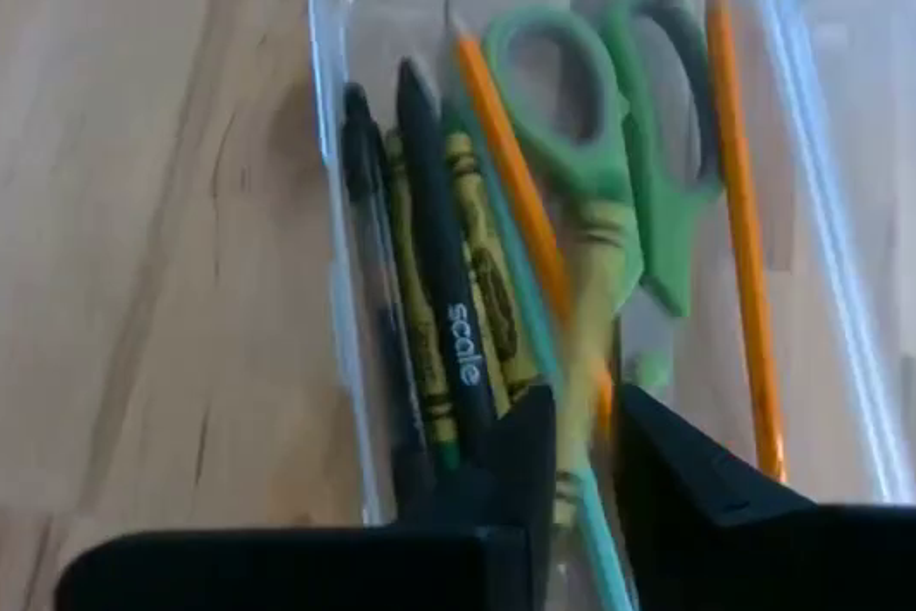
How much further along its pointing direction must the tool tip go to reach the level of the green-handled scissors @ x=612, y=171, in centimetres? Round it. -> 6 cm.
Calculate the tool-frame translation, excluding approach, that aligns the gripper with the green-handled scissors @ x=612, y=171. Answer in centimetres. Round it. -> Right 1 cm / up 4 cm.
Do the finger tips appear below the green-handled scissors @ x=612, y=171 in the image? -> Yes.
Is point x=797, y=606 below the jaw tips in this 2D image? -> Yes.
